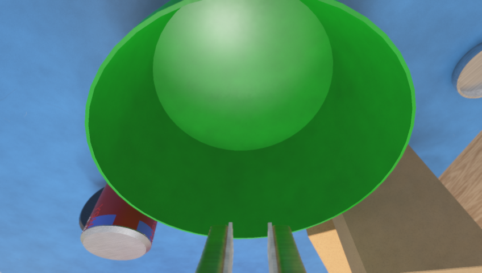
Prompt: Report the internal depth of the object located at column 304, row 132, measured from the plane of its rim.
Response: about 11.6 cm

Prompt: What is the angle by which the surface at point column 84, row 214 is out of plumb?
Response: about 0 deg

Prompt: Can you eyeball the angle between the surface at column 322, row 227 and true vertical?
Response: about 0 deg

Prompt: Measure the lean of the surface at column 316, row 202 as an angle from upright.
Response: about 2 deg

